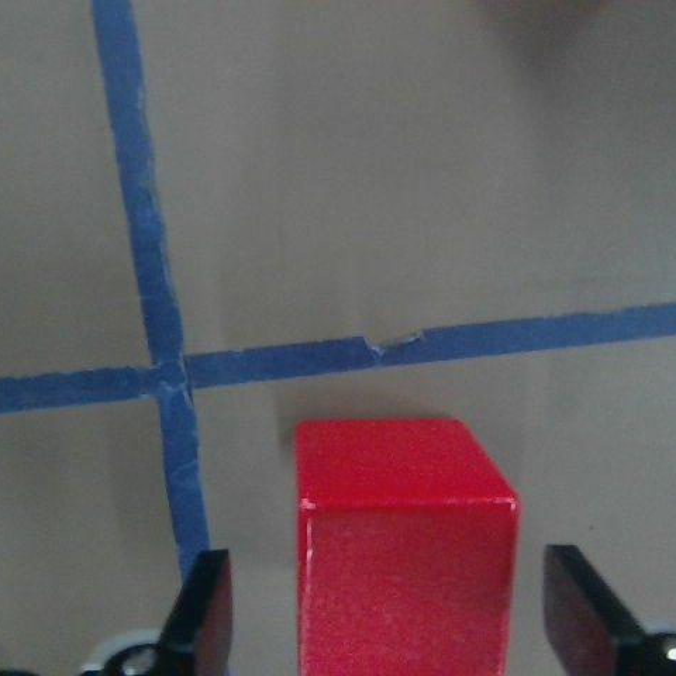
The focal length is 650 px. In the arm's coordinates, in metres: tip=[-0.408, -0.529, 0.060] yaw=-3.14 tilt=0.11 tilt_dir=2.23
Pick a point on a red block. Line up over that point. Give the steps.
Red block: at (409, 513)
Where the gripper would land: (378, 553)
Error right in the picture ≈ 0.008 m
Error up in the picture ≈ 0.011 m
Picture right, in the arm's axes = (cos(yaw), sin(yaw)) = (cos(-3.14), sin(-3.14)) = (-1.000, -0.002)
Picture up, in the arm's axes = (-sin(yaw), cos(yaw)) = (0.002, -1.000)
Move = error right × picture right + error up × picture up = 0.008 × (-1.000, -0.002) + 0.011 × (0.002, -1.000) = (-0.008, -0.011) m
Goal = tip + move = (-0.408, -0.529) + (-0.008, -0.011) = (-0.416, -0.540) m
Distance to move = √((-0.008)² + (-0.011)²) = 0.014 m
Lined up to begin with (within 0.02 m)? 0.014 < 0.02, so yes
